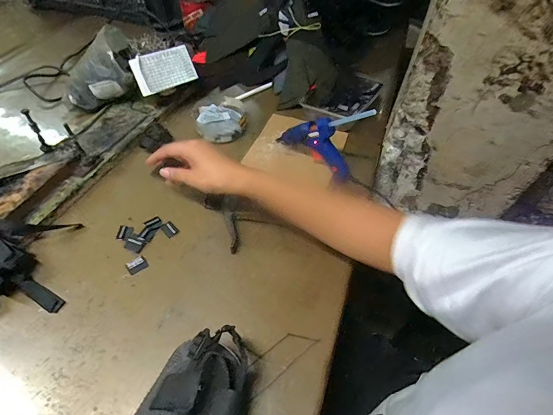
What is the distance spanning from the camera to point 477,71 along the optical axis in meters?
0.390

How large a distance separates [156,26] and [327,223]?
77.7 cm

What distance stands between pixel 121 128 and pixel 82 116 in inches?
4.36

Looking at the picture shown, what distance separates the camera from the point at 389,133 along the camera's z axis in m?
0.589

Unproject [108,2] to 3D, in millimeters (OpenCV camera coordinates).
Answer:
(-450, -548, 888)

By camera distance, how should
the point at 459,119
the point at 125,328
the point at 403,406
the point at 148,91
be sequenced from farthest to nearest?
the point at 148,91 > the point at 459,119 > the point at 125,328 > the point at 403,406

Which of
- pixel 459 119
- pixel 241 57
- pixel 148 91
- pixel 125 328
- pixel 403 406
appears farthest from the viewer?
pixel 241 57

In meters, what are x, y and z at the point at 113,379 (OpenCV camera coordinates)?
(-0.175, 0.184, 0.356)

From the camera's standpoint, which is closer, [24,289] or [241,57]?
[24,289]

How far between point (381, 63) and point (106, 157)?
2.755 feet

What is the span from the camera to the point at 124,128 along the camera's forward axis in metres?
0.601

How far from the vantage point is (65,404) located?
0.338 meters

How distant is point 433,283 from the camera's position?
31.9cm

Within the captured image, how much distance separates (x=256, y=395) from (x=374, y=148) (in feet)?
1.516

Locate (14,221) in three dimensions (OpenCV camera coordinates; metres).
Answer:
(-0.351, 0.018, 0.444)

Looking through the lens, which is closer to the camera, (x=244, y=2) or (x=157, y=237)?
(x=157, y=237)

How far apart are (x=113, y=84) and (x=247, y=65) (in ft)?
1.062

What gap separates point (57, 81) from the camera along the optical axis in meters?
0.733

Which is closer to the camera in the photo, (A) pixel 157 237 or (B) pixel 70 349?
(B) pixel 70 349

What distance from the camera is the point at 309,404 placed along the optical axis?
0.345 metres

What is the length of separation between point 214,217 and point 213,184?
0.315 ft

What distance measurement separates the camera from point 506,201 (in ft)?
1.663

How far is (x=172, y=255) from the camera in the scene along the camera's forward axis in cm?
45.6
